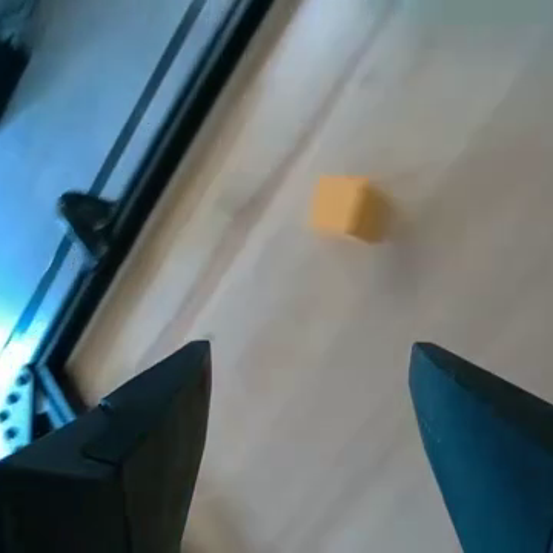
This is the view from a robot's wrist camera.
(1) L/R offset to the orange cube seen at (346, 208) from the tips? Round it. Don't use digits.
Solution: right by three centimetres
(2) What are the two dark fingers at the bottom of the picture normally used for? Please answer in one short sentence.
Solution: They are normally used for grasping and holding objects.
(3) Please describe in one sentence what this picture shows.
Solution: A small orange block rests on a pale, wood-like surface beyond two dark gripper fingers, with a black frame edge and a bluish area at the left.
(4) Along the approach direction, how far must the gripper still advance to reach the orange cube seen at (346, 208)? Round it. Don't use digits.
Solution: sixteen centimetres
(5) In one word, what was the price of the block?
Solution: Unknown
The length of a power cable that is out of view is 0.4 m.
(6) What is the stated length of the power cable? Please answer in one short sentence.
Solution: The stated length of the power cable is 0.4 m.
